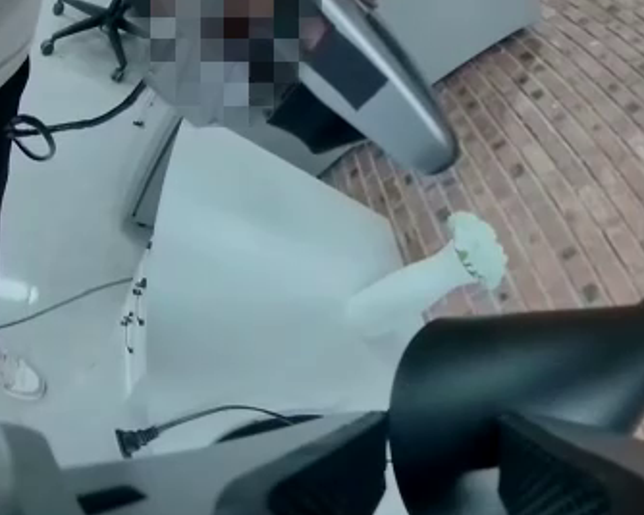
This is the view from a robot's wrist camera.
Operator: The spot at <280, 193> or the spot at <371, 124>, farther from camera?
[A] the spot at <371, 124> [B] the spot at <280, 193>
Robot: B
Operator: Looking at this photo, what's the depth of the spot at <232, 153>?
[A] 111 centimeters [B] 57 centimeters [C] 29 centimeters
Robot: B
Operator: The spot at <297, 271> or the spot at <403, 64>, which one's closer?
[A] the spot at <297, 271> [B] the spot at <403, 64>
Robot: B
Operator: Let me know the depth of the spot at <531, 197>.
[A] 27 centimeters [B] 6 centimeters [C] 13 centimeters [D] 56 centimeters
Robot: D
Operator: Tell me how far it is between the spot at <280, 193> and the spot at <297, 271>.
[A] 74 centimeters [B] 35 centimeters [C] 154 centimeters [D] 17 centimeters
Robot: D
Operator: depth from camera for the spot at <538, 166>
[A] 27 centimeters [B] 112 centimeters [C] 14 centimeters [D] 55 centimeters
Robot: D
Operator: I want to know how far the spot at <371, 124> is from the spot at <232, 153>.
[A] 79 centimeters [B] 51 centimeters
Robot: B
